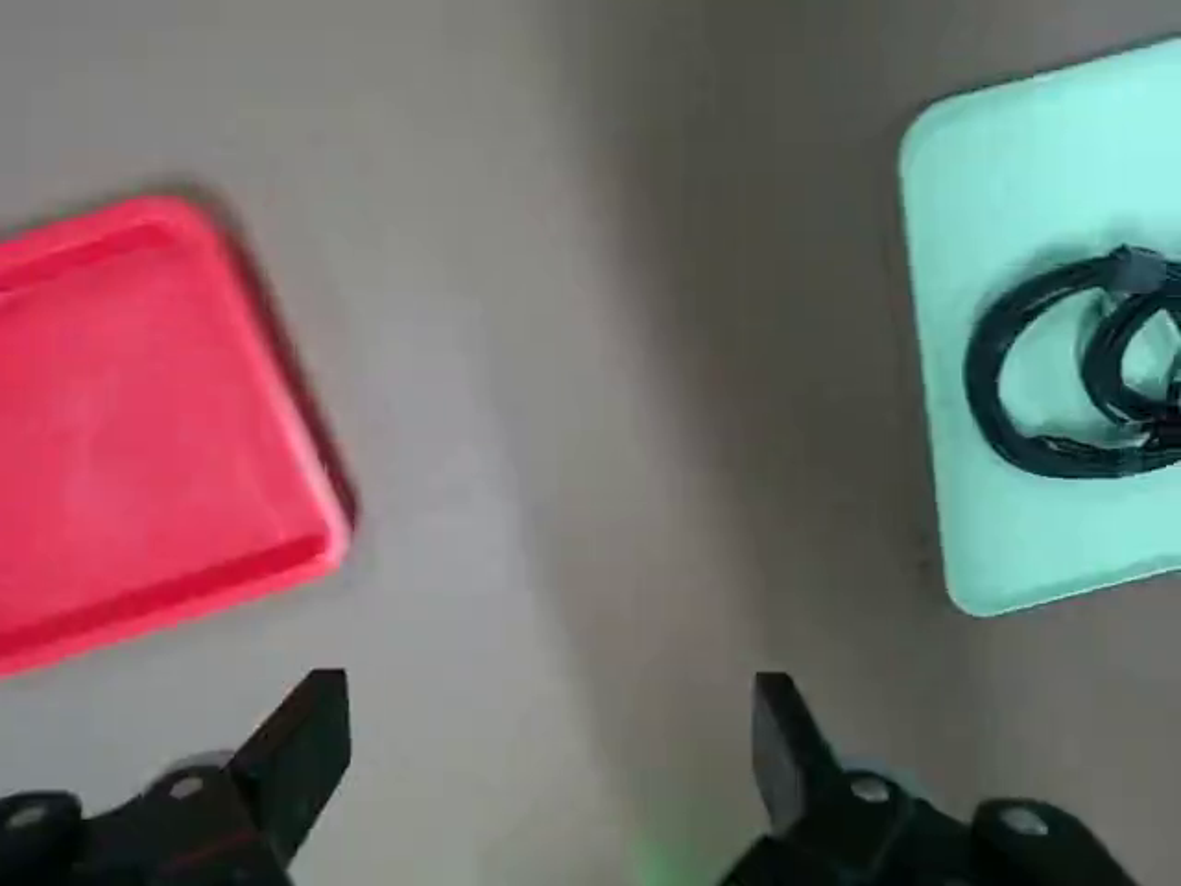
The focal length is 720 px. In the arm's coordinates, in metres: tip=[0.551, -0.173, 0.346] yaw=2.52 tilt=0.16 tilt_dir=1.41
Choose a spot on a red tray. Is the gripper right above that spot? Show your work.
Red tray: pixel (170, 497)
Spot straight below the gripper: (552, 393)
Error right in the image ≈ -0.264 m
Error up in the image ≈ -0.065 m
Image right, in the arm's axes = (cos(yaw), sin(yaw)) = (cos(2.52), sin(2.52)) = (-0.813, 0.582)
Image up, in the arm's axes = (-sin(yaw), cos(yaw)) = (-0.582, -0.813)
Move = error right × image right + error up × image up = -0.264 × (-0.813, 0.582) + (-0.065) × (-0.582, -0.813) = (0.252, -0.101) m
Target = tip + move = (0.551, -0.173) + (0.252, -0.101) = (0.803, -0.274) m
Length of the move = √(0.252² + (-0.101)²) = 0.271 m
Lined up (within 0.02 m)? 0.271 ≥ 0.02, so no
